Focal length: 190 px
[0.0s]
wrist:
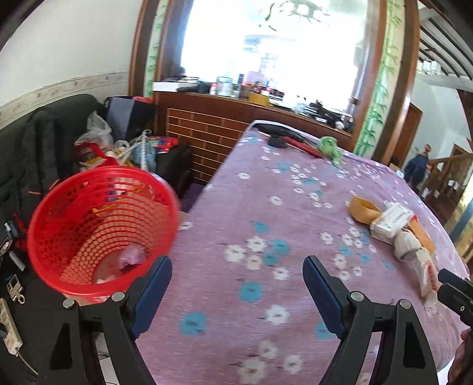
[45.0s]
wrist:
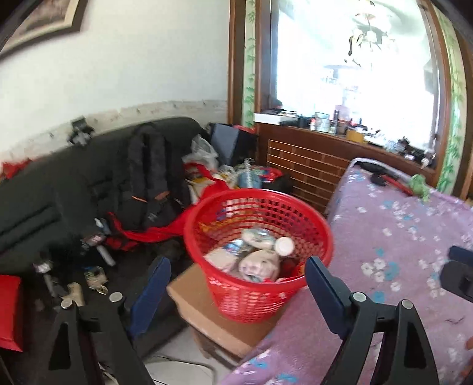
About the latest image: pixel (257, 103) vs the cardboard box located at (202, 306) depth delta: 0.910 m.
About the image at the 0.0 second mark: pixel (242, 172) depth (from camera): 0.386 m.
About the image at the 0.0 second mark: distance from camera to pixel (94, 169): 0.234 m.
